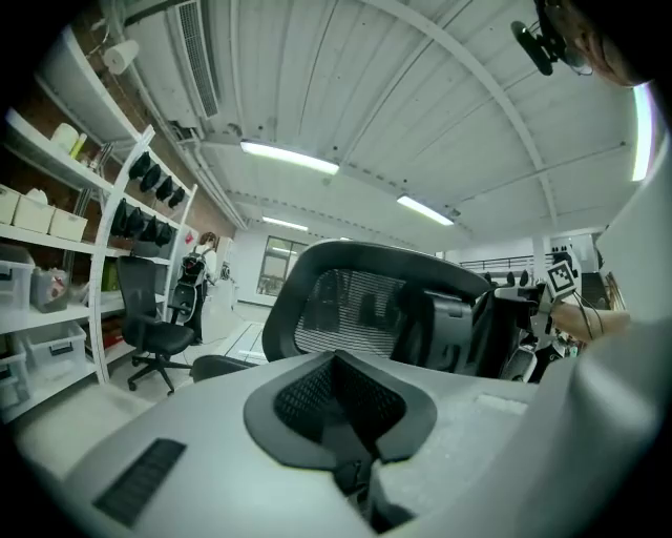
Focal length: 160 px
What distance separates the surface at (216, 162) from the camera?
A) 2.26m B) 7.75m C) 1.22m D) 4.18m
A) 2.26m

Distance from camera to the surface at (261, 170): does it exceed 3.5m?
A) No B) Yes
A) No

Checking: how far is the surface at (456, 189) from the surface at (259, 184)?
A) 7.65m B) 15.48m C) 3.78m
C) 3.78m

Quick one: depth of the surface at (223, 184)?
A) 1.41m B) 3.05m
B) 3.05m

